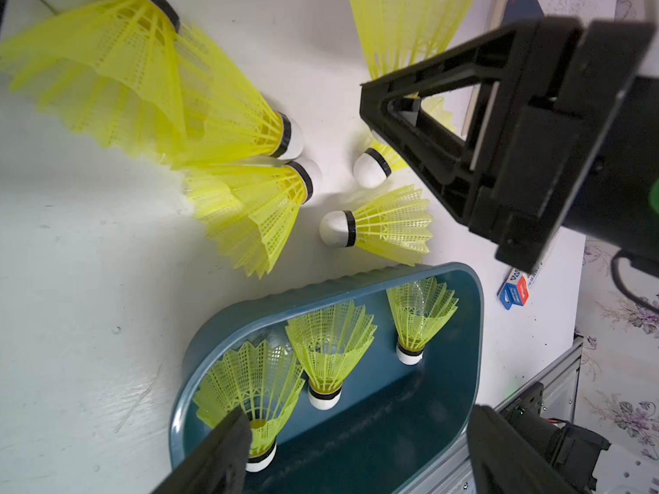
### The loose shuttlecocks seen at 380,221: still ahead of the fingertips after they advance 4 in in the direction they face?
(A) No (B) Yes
B

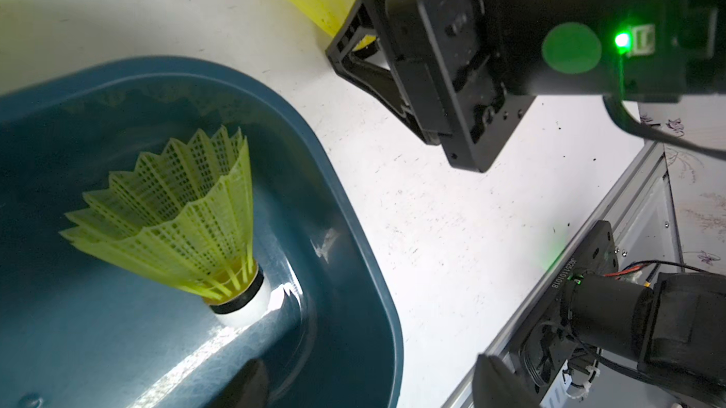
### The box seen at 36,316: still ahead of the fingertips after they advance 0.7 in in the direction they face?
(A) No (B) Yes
B

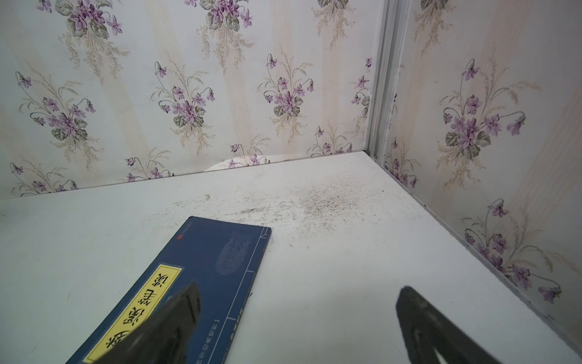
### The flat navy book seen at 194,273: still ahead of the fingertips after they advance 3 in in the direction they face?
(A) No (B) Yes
B

